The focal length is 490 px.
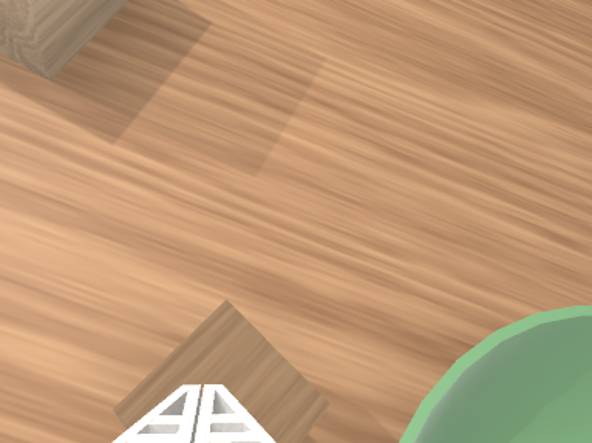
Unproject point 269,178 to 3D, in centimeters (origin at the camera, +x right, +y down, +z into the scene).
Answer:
(-1.0, -1.7, 18.9)

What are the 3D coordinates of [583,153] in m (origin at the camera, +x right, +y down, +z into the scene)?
(0.136, -0.032, 0.244)

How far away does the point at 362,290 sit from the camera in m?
0.18

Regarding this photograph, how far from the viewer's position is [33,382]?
139 millimetres

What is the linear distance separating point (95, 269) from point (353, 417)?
9.7 centimetres

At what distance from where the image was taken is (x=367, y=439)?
16.1 centimetres

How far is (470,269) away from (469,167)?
0.157 ft

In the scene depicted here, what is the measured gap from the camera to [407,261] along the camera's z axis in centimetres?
19.2

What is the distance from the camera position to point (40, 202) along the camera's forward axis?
160 millimetres

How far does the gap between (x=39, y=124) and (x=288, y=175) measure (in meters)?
0.09

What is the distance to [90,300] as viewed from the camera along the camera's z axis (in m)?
0.15

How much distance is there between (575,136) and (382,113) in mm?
101

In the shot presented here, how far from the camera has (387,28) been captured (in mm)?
242

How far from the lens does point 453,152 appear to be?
0.726 feet
